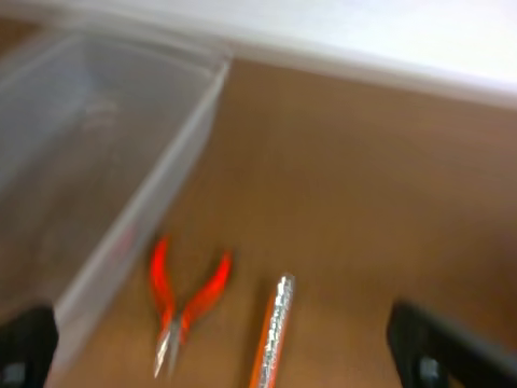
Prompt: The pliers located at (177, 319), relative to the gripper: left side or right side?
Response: left

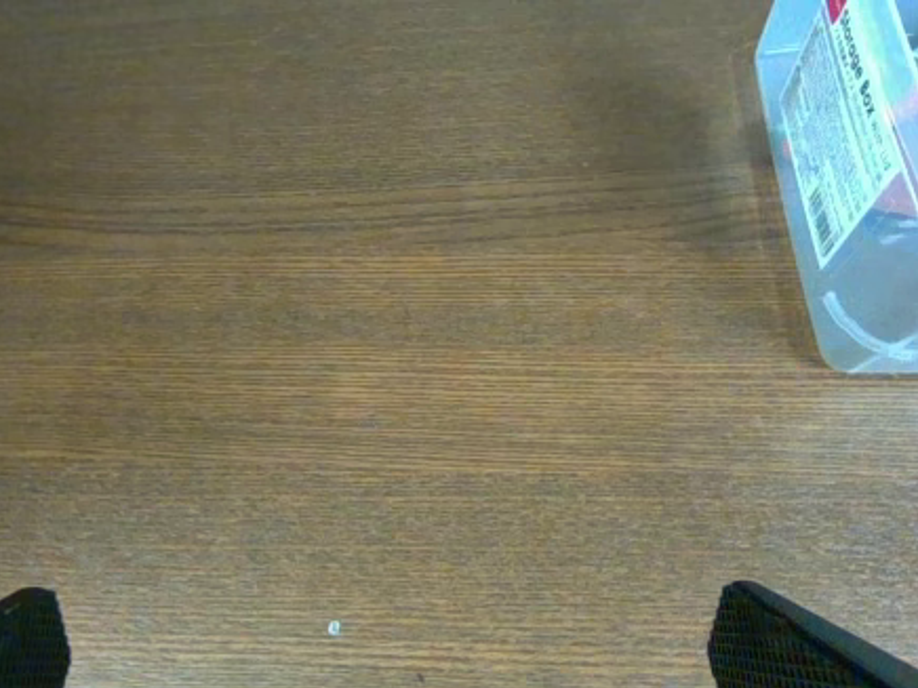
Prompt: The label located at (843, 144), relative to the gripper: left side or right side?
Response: right

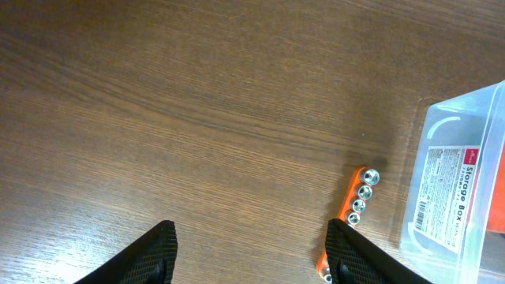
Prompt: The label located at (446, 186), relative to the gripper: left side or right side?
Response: right

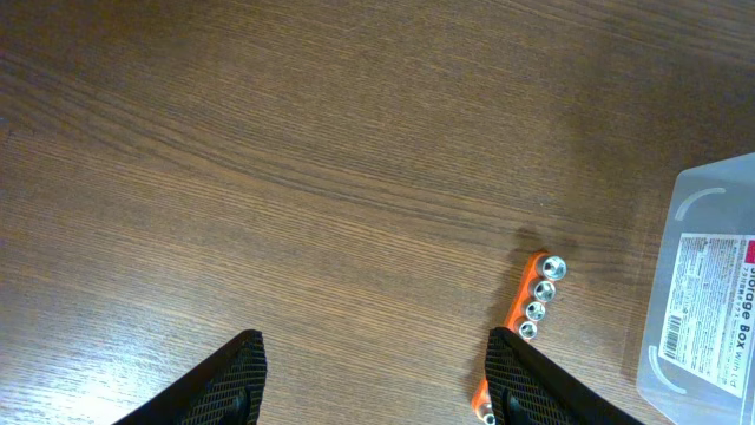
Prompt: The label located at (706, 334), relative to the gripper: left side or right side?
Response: right

